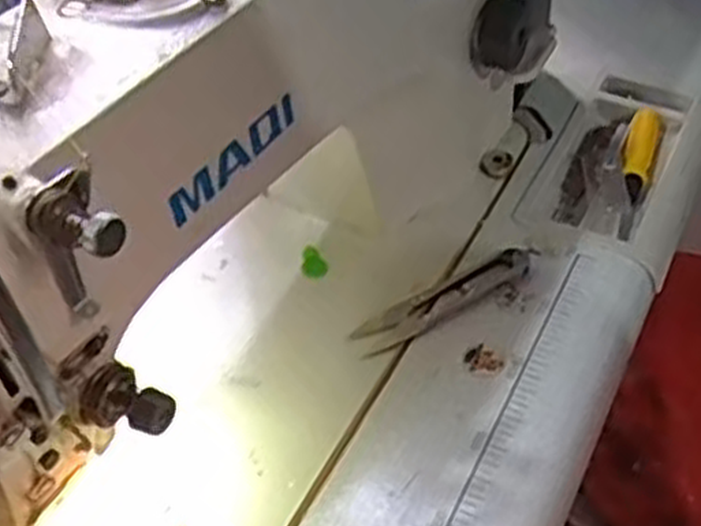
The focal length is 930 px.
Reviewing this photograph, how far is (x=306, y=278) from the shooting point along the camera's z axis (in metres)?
0.572

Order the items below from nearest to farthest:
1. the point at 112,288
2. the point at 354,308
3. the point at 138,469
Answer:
the point at 112,288
the point at 138,469
the point at 354,308

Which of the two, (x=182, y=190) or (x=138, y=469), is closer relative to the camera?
(x=182, y=190)

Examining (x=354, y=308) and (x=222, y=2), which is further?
(x=354, y=308)

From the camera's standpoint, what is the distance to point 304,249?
58.6cm

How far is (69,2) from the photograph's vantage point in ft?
1.223

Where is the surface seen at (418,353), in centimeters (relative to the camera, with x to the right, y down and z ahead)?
(3.8, 5.1, 52.1)

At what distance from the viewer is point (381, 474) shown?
465 millimetres

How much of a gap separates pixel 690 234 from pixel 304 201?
0.909 metres

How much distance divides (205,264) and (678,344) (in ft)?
2.538

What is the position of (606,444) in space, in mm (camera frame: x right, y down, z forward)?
(310, 221, 1105)

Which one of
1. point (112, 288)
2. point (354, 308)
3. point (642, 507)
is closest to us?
point (112, 288)

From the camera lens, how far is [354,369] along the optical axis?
523 millimetres

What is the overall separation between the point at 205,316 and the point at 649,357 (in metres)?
0.752

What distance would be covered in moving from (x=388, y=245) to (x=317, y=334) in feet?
0.270

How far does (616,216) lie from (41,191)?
388 mm

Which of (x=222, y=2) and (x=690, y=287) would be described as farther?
(x=690, y=287)

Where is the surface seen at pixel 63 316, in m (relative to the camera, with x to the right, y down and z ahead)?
(-0.098, 0.018, 0.334)

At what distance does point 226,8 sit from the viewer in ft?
1.230

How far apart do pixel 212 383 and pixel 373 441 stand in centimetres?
9.9

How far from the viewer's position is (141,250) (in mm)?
358

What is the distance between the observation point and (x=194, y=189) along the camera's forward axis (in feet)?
1.227

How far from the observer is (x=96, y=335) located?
34.7cm
